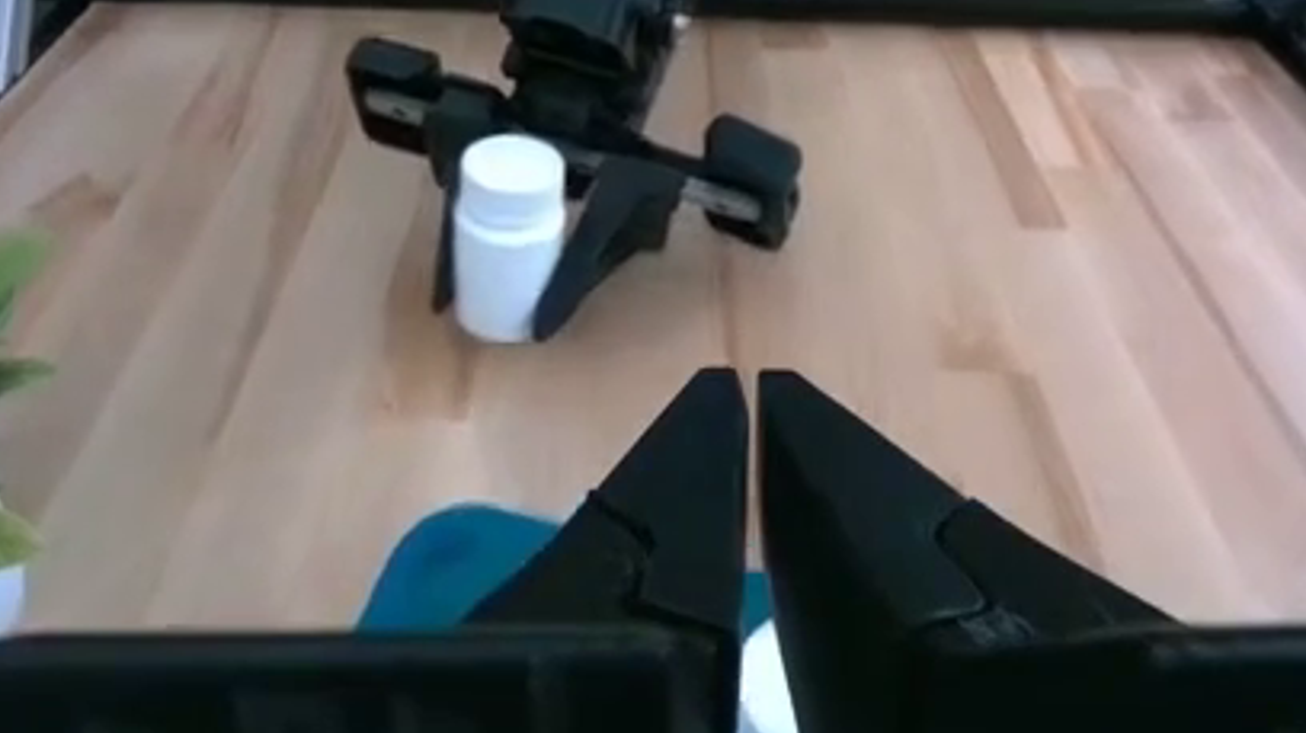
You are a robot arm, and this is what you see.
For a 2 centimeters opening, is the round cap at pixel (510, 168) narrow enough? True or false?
false

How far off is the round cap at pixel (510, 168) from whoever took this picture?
about 36.6 centimeters

